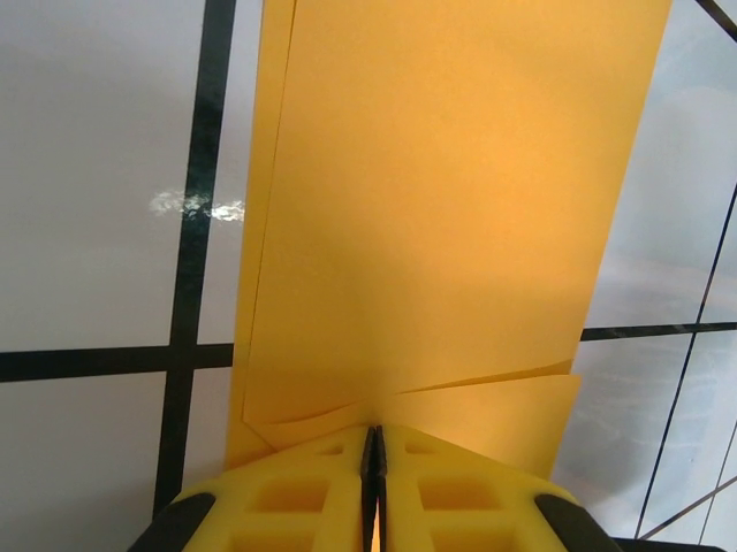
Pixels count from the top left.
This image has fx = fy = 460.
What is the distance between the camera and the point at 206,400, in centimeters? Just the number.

7.2

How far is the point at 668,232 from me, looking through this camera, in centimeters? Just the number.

15.1

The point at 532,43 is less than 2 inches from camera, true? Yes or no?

No

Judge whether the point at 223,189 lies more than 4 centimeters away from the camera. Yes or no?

Yes

